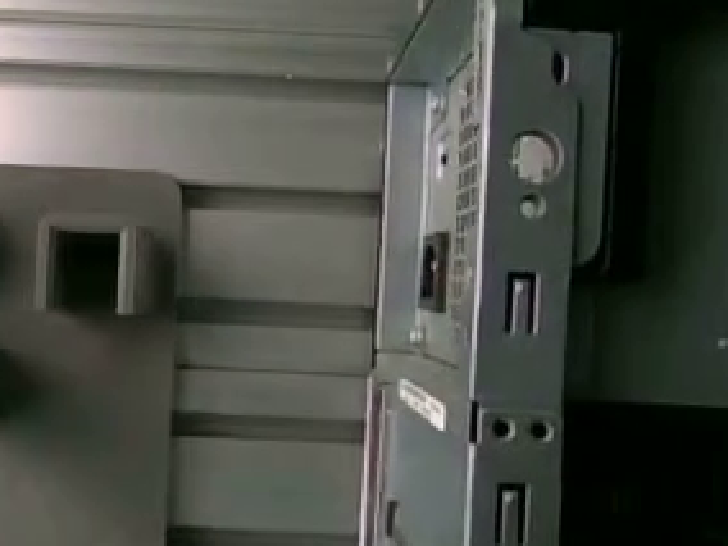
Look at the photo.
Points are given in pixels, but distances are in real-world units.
(1) How long would a straight line from point 665,70 to point 62,157 be? Roughly is fine. Write numbers in words.
Solution: Twenty-two centimetres.
(2) Looking at this photo, would you say point 567,73 is nearer to the camera than point 62,157? True or false?
Solution: True.
(3) Point 634,324 is how far from the camera? Roughly is fine. Write numbers in words.
Solution: Twenty centimetres.
(4) i need the depth for point 685,129
Roughly is fine. Write numbers in words.
Solution: Twenty centimetres.
(5) Please report the distance between the lens and point 324,149. Roughly is fine. Write numbers in words.
Solution: Thirty-six centimetres.
